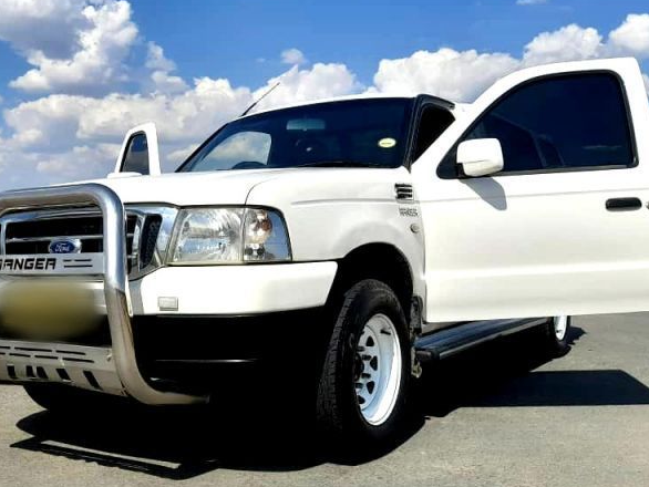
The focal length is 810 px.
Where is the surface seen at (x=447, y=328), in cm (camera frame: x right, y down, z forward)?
(81, 56, 541)

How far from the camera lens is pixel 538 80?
5082 millimetres

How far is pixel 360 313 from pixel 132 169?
3.08 meters

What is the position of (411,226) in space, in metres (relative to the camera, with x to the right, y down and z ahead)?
(0.49, -0.10, 4.60)

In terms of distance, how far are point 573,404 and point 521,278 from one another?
124cm

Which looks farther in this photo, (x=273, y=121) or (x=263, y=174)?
(x=273, y=121)

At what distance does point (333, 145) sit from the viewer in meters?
5.22

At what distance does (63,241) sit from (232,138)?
234 centimetres

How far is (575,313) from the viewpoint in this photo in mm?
5005

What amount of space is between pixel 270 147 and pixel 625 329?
19.0 ft

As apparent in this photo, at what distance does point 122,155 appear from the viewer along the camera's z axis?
254 inches

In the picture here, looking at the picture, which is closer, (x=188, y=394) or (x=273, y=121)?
(x=188, y=394)

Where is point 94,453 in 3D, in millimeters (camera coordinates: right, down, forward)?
(-1200, 1096, 4172)

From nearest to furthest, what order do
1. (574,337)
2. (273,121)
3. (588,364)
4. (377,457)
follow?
(377,457)
(273,121)
(588,364)
(574,337)

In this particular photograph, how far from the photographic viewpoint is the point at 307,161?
17.1ft

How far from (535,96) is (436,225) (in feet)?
3.64

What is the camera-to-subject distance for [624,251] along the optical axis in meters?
4.87

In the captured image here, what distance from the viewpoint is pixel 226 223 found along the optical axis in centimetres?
356

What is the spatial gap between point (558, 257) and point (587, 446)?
109cm

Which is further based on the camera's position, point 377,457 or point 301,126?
point 301,126

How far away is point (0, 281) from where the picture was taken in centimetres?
379

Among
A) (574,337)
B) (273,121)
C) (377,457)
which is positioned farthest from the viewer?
(574,337)

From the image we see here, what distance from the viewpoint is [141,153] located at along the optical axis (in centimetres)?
626
